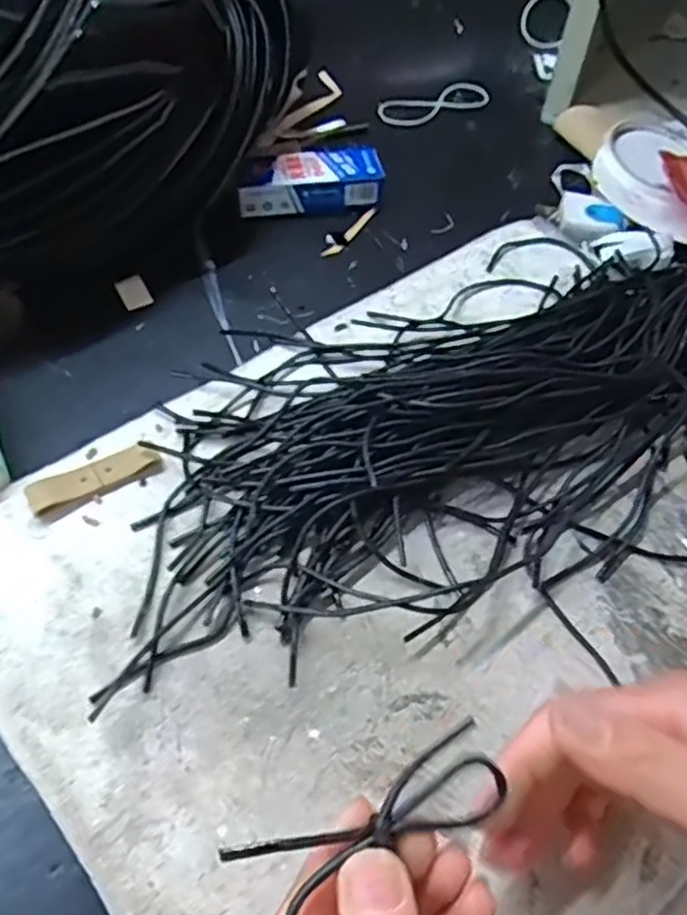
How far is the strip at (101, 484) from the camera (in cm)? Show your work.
Edge pixels: (27, 503), (159, 454)
True size ~ 6.5 cm
Size in the image = sqrt((159 - 27)**2 + (503 - 454)**2) = 141 px
Focal length ~ 720 px
Depth = focal length * true size / size in the image = 720 * 6.5 / 141 = 33.2 cm
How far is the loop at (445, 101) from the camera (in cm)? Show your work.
Edge pixels: (379, 119), (488, 92)
True size ~ 9.5 cm
Size in the image = sqrt((488 - 379)**2 + (119 - 92)**2) = 112 px
Depth = focal length * true size / size in the image = 720 * 9.5 / 112 = 61.1 cm
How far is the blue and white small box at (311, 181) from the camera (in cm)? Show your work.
Edge pixels: (238, 193), (385, 175)
True size ~ 10.5 cm
Size in the image = sqrt((385 - 238)**2 + (193 - 175)**2) = 148 px
Depth = focal length * true size / size in the image = 720 * 10.5 / 148 = 51.1 cm
